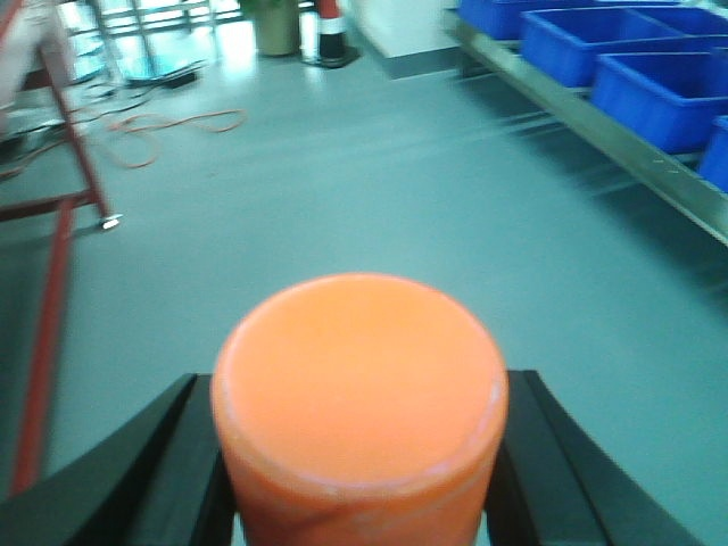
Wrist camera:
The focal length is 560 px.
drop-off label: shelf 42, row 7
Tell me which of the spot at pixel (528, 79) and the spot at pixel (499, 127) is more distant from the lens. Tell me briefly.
That's the spot at pixel (499, 127).
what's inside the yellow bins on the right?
the bins on the right are blue, not yellow, and the ones you can see into look empty.
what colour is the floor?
greyish green
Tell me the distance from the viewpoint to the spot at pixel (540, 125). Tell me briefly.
7.6 ft from the camera.
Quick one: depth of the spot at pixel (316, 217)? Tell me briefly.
About 6.2 ft from the camera.
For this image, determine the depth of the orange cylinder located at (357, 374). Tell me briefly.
Approximately 0.3 ft.
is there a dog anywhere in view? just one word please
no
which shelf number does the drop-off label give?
the label says shelf 42.
